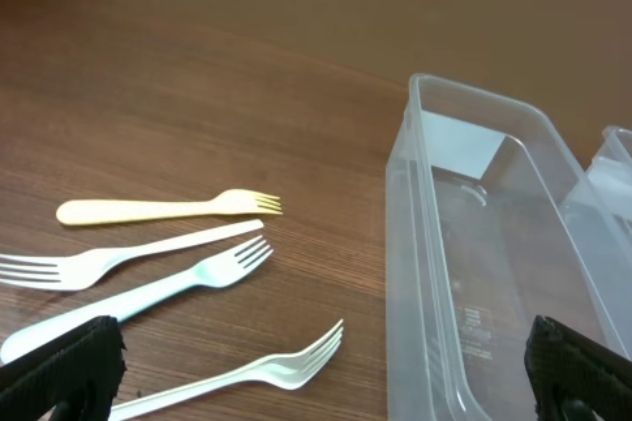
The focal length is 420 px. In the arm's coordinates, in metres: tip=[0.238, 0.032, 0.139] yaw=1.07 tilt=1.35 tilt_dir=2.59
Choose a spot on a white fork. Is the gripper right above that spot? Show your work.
White fork: at (219, 270)
Where the gripper would land: below the image
Error right in the image ≈ -0.035 m
Error up in the image ≈ 0.133 m
Image right, in the arm's axes = (cos(yaw), sin(yaw)) = (cos(1.07), sin(1.07)) = (0.480, 0.877)
Image up, in the arm's axes = (-sin(yaw), cos(yaw)) = (-0.877, 0.480)
Move = error right × image right + error up × image up = -0.035 × (0.480, 0.877) + 0.133 × (-0.877, 0.480) = (-0.133, 0.033) m
New position = tip + move = (0.238, 0.032) + (-0.133, 0.033) = (0.105, 0.065) m
Length of the move = √((-0.133)² + 0.033²) = 0.137 m
Lined up (within 0.02 m)? 0.137 ≥ 0.02, so no
